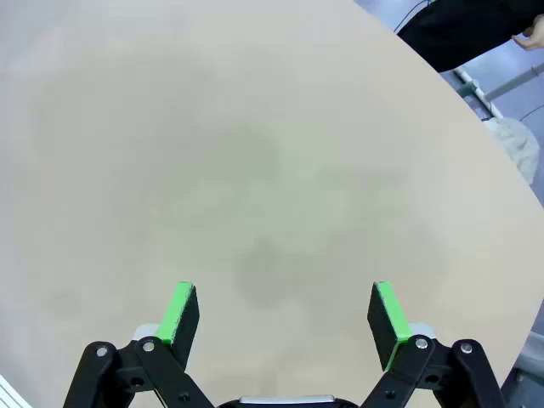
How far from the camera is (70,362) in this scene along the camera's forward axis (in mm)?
218

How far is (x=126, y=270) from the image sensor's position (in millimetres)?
239

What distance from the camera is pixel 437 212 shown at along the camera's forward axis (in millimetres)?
294

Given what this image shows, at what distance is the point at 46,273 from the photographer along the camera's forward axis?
0.22 metres

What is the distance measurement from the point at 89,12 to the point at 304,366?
1.451 ft

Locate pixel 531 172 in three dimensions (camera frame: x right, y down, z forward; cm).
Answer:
(94.2, -13.6, 82.9)

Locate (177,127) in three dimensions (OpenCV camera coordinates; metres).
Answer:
(-0.086, -0.074, 0.260)

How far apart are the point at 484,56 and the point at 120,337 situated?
229.2 cm

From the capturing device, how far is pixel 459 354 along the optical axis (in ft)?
0.27

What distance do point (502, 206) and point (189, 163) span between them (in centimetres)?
37.2

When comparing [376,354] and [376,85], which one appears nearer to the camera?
[376,354]

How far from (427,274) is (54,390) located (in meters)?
0.40

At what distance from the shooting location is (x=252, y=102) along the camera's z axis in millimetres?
274

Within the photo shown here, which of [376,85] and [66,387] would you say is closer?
[66,387]

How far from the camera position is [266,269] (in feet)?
0.85

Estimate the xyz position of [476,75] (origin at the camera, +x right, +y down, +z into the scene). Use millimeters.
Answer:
(1245, -827, 1462)

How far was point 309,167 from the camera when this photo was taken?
27.6 cm

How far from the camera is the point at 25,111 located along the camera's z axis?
23.4 cm

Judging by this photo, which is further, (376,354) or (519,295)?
(519,295)

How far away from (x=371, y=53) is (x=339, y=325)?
0.956ft

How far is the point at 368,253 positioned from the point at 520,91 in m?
2.26
